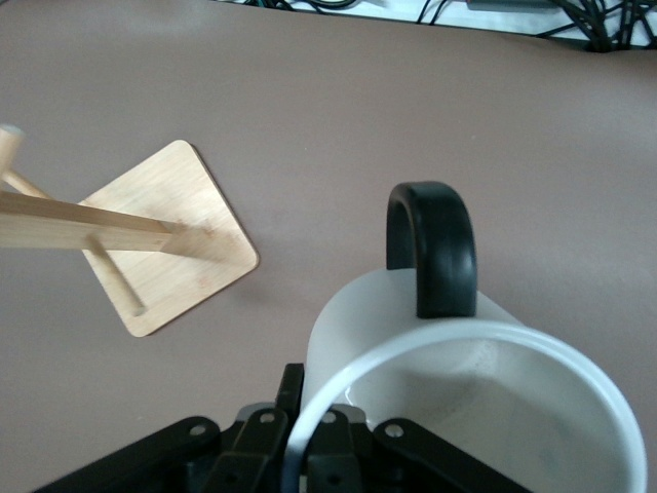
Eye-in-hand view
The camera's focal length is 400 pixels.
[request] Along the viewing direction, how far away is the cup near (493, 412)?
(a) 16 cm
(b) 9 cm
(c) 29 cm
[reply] a
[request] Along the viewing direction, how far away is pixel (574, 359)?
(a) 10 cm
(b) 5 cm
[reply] a
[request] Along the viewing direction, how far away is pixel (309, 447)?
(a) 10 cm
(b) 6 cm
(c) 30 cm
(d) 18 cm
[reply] a
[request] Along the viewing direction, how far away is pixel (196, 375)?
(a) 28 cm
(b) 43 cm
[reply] b
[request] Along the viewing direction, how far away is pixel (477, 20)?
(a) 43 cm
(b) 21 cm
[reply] a
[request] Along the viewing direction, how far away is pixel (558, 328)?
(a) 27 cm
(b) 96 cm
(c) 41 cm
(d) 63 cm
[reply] c
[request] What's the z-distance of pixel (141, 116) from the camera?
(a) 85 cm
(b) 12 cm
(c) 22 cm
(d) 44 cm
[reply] d
